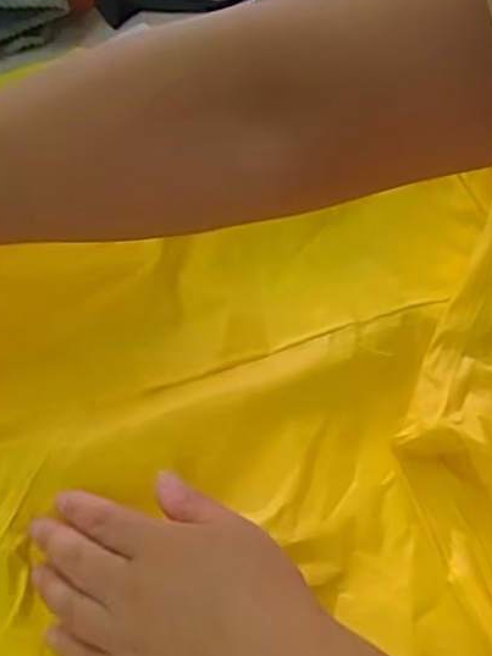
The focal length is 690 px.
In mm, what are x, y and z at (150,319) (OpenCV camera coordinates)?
(-62, -6, 452)

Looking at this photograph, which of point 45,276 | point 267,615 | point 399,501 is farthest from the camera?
point 45,276

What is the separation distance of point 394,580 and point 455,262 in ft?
0.766

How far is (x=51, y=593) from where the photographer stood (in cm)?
35.2

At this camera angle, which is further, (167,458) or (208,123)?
(167,458)

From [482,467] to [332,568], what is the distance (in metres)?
0.097

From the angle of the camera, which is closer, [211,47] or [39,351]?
[211,47]

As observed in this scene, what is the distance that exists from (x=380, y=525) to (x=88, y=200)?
0.764 feet

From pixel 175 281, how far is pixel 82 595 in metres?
0.203

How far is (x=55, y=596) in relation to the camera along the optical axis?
34.9 centimetres

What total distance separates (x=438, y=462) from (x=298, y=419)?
0.086 m

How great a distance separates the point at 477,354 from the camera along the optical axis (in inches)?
17.48

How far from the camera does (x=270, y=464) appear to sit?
1.303 feet

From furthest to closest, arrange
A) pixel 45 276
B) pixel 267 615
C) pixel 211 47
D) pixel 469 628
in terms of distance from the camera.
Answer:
pixel 45 276 > pixel 469 628 > pixel 267 615 > pixel 211 47

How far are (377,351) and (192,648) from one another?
22.0 cm

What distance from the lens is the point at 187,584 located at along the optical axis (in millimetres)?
309

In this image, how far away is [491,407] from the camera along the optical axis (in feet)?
1.358

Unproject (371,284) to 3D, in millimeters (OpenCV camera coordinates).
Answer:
(91, -32, 491)

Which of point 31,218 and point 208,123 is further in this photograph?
point 31,218

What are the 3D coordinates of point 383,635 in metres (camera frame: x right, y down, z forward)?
(0.069, 0.152, 0.349)

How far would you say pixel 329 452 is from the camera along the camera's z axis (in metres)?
0.406

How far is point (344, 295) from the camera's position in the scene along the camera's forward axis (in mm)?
486

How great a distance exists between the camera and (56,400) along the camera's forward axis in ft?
1.353
